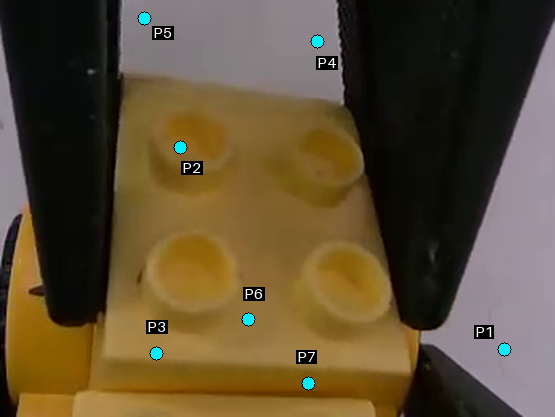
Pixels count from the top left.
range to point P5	15.9 cm.
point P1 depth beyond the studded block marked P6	5.9 cm.
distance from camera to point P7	6.6 cm.
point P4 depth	16.6 cm.
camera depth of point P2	7.5 cm.
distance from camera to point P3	6.2 cm.
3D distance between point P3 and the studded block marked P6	1.0 cm.
